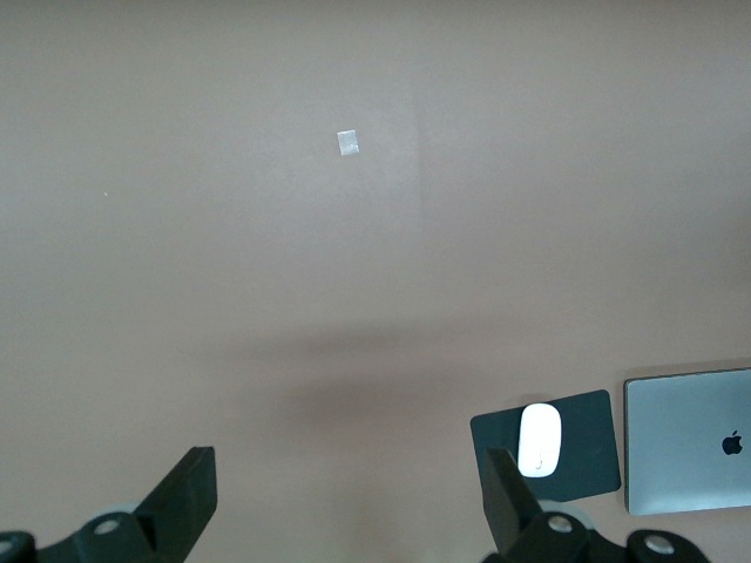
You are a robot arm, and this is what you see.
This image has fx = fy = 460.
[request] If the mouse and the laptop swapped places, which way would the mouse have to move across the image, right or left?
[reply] right
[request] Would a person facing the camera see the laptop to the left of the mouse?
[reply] yes
